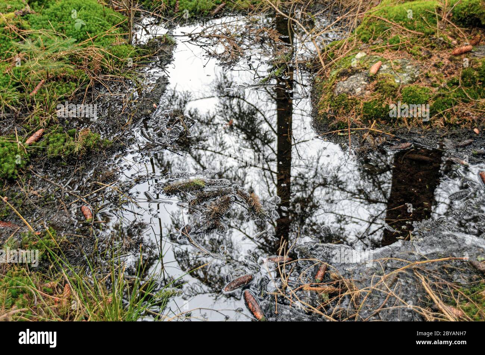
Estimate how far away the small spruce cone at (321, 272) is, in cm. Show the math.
Endpoints: (324, 263), (316, 282)
Actual size ≈ 17.3 cm
Size in the image = √((324 - 316)² + (282 - 263)²) = 21 px
Focal length ≈ 310 px
Distance = focal length · actual size / size in the image = 310 · 17.3 / 21 = 255.4 cm
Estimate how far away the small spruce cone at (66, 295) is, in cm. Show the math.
Endpoints: (67, 283), (65, 304)
Actual size ≈ 16.6 cm
Size in the image = √((67 - 65)² + (304 - 283)²) = 21 px
Distance = focal length · actual size / size in the image = 310 · 16.6 / 21 = 245.0 cm
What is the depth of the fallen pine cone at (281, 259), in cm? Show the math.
Endpoints: (267, 259), (292, 259)
Actual size ≈ 21.8 cm
Size in the image = 292 - 267 = 25 px
Distance = focal length · actual size / size in the image = 310 · 21.8 / 25 = 270.3 cm
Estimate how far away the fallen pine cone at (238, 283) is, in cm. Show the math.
Endpoints: (223, 291), (253, 276)
Actual size ≈ 27.3 cm
Size in the image = √((253 - 223)² + (291 - 276)²) = 34 px
Distance = focal length · actual size / size in the image = 310 · 27.3 / 34 = 248.9 cm
